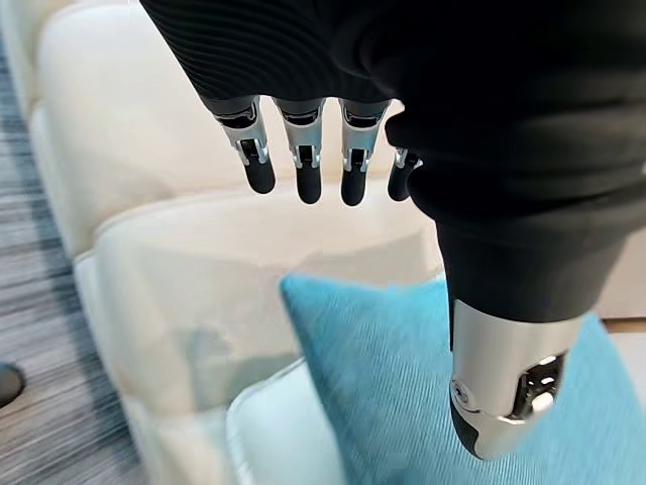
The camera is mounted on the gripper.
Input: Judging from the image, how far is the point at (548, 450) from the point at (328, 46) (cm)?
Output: about 22.8 centimetres
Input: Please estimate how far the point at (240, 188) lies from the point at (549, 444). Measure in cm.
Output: about 26.9 centimetres
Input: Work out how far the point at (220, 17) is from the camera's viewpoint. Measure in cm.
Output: about 6.1 centimetres
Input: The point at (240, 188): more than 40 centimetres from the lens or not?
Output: no
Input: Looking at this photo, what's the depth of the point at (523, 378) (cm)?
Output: about 6.2 centimetres
